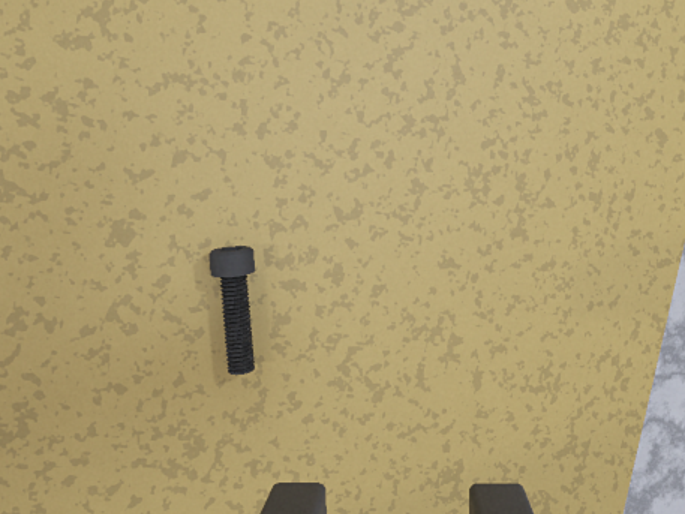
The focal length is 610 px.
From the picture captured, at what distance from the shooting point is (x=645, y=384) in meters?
0.33

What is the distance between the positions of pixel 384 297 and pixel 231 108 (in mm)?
111

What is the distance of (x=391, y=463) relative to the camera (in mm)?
305

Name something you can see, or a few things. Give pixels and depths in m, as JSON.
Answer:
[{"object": "bolt", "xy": [236, 303], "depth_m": 0.263}]

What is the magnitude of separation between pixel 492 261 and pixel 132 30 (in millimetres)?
193

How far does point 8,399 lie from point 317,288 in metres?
0.13

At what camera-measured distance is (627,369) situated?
32.5cm

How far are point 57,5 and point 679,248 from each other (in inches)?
12.66

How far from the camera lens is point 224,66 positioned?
0.857 feet

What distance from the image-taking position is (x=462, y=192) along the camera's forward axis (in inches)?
11.45

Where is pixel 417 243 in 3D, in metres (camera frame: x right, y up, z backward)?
(0.036, 0.007, -0.290)

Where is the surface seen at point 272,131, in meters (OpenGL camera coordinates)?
(-0.031, 0.056, -0.269)

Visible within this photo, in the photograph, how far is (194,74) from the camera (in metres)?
0.26

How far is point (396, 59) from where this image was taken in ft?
0.90

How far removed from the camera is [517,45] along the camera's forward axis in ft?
0.93
